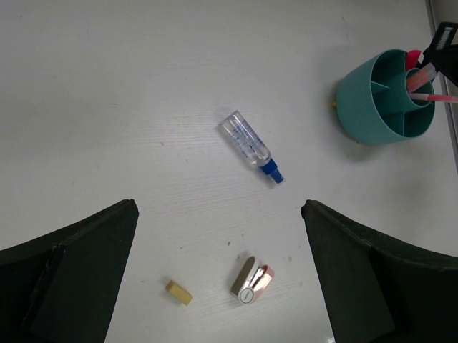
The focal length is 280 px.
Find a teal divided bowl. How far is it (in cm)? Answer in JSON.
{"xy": [390, 119], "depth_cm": 47.3}
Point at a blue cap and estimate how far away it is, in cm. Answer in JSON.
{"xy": [270, 168], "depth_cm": 42.5}
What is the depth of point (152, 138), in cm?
38.8
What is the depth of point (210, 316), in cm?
39.4
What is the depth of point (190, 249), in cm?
39.3
